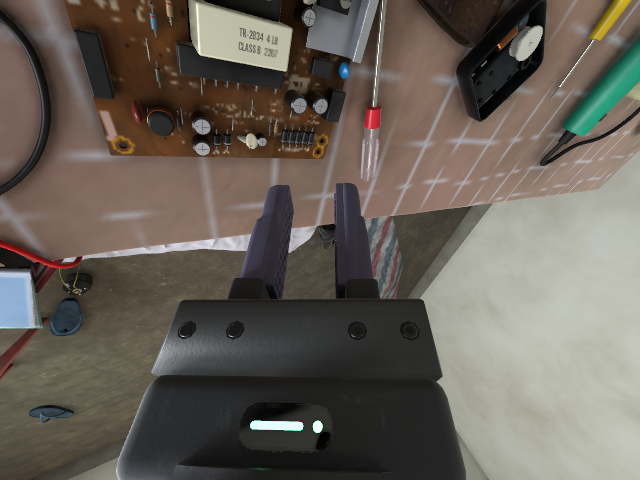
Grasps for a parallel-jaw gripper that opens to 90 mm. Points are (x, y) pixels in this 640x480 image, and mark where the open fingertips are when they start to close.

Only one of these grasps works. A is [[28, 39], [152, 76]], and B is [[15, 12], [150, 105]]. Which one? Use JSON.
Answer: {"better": "A", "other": "blocked"}

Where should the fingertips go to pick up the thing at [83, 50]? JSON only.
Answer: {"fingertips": [[43, 54], [143, 69]]}

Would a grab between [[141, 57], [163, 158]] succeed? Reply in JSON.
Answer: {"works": true}

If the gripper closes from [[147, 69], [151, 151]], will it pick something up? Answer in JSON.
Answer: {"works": true}

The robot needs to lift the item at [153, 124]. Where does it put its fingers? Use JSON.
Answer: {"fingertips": [[150, 147], [155, 77]]}

